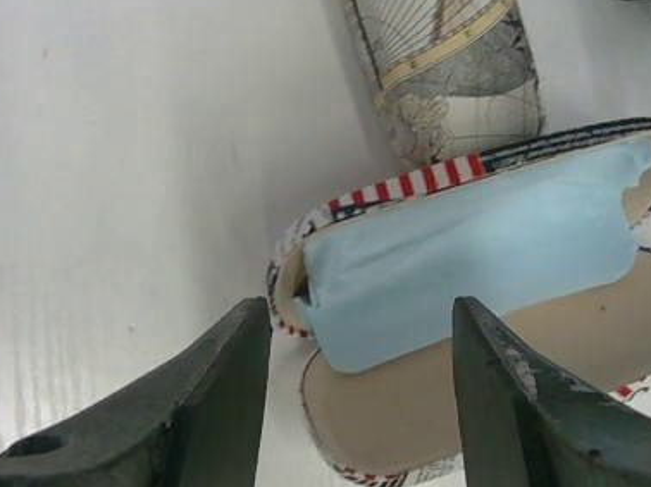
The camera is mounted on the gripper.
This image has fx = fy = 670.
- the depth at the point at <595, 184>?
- 24.5 centimetres
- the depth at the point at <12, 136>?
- 23.0 centimetres
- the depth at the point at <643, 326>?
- 24.5 centimetres
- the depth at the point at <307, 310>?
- 23.2 centimetres
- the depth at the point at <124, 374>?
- 23.0 centimetres
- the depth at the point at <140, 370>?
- 23.1 centimetres
